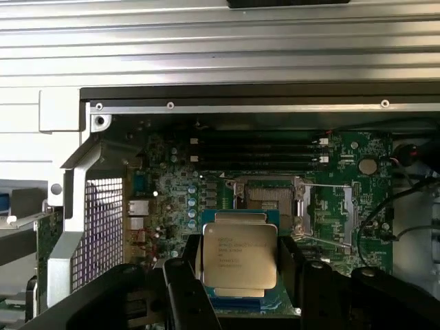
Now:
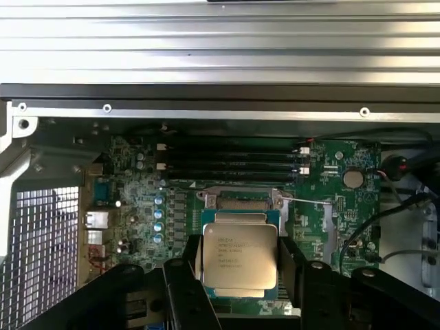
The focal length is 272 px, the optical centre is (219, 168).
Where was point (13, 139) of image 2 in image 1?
[91, 133]
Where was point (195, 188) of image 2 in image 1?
[224, 178]
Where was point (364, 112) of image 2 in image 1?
[385, 103]
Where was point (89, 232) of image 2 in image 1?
[132, 219]
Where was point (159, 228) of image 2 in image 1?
[193, 215]
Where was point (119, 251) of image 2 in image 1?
[157, 236]
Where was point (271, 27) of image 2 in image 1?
[288, 30]
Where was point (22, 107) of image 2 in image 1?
[99, 107]
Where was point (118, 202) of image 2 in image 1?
[155, 192]
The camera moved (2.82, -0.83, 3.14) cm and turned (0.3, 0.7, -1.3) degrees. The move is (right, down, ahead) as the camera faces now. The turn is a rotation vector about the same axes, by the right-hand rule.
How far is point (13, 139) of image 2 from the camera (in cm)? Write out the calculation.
Same point in image 1: (91, 133)
Lens distortion: small
Without the rotation = (91, 133) rotated by (-0.3, -0.7, 1.3) degrees = (88, 131)
Shift in x = 88 - 13 = 75 px
Pixels from centre = 88 - 219 = -131 px
Depth = (focal length * move right - pixels from centre * move ahead) / shift = (272 * 2.82 - (-131) * 3.14) / 75 = (767.04 - (-411.34)) / 75 = 1178.38 / 75 = 15.7 cm
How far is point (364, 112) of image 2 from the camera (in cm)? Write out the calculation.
Same point in image 1: (385, 103)
Lens distortion: small
Without the rotation = (385, 103) rotated by (-0.3, -0.7, 1.3) degrees = (382, 109)
Shift in x = 382 - 364 = 18 px
Pixels from centre = 382 - 219 = 163 px
Depth = (focal length * move right - pixels from centre * move ahead) / shift = (272 * 2.82 - 163 * 3.14) / 18 = (767.04 - 511.82) / 18 = 255.22 / 18 = 14.2 cm
